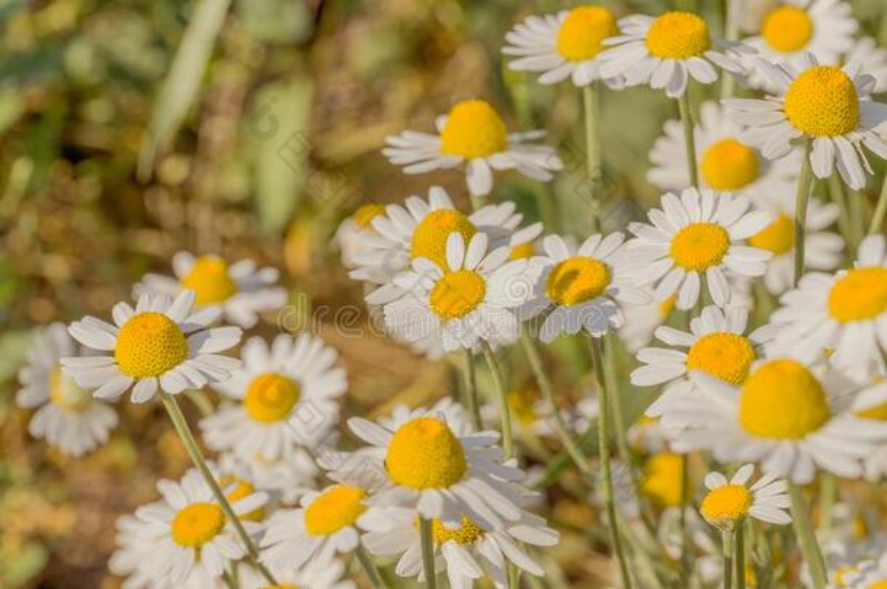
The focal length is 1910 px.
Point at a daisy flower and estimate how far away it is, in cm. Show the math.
Position in the image: (153, 348)
Edges: (61, 359), (239, 338)
Size in pixels = √((239 - 61)² + (359 - 338)²) = 179 px
Real size ≈ 2.2 cm
Depth = focal length × real size / size in pixels = 1910 × 2.2 / 179 = 23.5 cm
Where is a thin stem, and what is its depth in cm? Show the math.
Position in the image: (211, 480)
Edges: (162, 393), (272, 583)
Size in pixels = √((272 - 162)² + (583 - 393)²) = 220 px
Real size ≈ 2.6 cm
Depth = focal length × real size / size in pixels = 1910 × 2.6 / 220 = 22.6 cm
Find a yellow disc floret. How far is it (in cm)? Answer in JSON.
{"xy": [783, 402], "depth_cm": 19.1}
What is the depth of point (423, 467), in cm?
20.6
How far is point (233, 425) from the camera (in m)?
0.279
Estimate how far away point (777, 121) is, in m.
0.236
